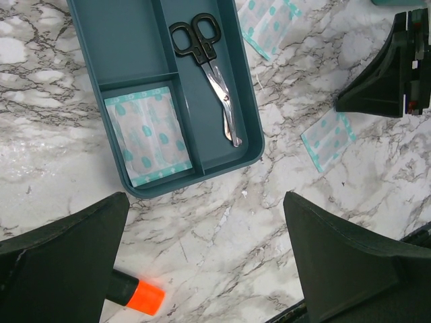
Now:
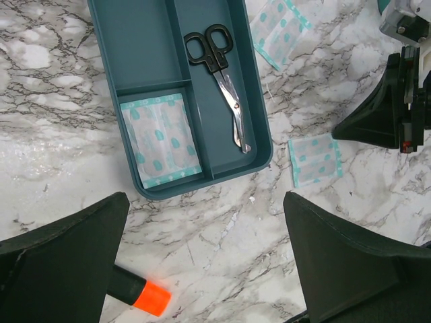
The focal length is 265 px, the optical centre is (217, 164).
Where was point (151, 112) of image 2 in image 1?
[138, 107]
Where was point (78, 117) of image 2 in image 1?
[60, 114]
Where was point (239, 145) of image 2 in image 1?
[230, 138]
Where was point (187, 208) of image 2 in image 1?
[178, 205]
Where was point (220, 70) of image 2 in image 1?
[208, 62]
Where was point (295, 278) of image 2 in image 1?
[289, 271]
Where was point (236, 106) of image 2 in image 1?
[225, 99]
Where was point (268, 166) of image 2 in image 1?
[260, 159]
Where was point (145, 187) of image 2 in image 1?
[134, 185]
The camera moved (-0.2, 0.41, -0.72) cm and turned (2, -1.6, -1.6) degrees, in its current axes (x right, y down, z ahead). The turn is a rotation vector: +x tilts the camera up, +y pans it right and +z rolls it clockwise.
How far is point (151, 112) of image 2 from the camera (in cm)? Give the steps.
Same point in image 1: (138, 107)
Lens distortion: small
Without the rotation = (138, 107) rotated by (-2, 1.6, 1.6) degrees = (148, 115)
Shift in x = 148 − 151 = -3 px, too small to triangulate
Depth by eye ≈ 27.3 cm
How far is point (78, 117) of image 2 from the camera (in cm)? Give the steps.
Same point in image 1: (60, 114)
Lens distortion: small
Without the rotation = (60, 114) rotated by (-2, 1.6, 1.6) degrees = (72, 120)
Shift in x = 72 − 78 = -6 px, too small to triangulate
Depth by eye ≈ 24.6 cm
